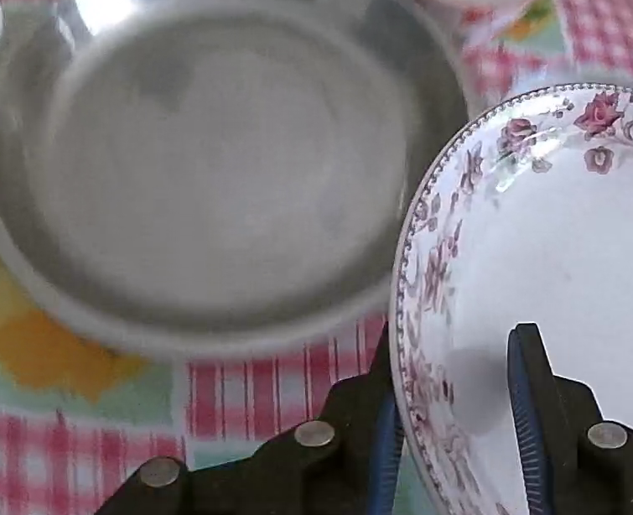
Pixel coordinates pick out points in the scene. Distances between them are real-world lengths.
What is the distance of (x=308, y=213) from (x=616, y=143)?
0.132 meters

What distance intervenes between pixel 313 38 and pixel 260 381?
0.179 metres

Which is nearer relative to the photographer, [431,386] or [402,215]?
[431,386]

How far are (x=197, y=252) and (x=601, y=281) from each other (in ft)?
0.514

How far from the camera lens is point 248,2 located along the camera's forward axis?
265mm

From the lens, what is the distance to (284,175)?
9.26 inches

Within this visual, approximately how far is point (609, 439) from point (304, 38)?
0.824 feet

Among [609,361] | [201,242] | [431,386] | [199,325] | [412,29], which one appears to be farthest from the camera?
[412,29]

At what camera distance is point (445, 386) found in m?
0.120

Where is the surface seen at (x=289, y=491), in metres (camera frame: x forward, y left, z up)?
(0.073, 0.006, -0.035)

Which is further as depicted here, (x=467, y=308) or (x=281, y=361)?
(x=281, y=361)

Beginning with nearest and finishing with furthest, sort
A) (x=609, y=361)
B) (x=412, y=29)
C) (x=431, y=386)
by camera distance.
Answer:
1. (x=431, y=386)
2. (x=609, y=361)
3. (x=412, y=29)

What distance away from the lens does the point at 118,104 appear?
231mm

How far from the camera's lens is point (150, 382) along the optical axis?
0.220m

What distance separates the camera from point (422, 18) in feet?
0.791

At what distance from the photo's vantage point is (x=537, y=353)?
0.341 ft

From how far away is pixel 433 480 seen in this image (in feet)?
0.302

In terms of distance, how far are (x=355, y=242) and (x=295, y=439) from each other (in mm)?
139

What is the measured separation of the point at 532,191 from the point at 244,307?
11.7 centimetres

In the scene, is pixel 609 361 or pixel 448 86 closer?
pixel 609 361

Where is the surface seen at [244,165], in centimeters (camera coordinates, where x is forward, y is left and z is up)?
(23.5, 3.4, 4.1)

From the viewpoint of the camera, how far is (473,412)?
0.398ft

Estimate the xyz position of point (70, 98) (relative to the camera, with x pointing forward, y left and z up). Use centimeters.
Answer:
(22.0, 12.2, 6.9)
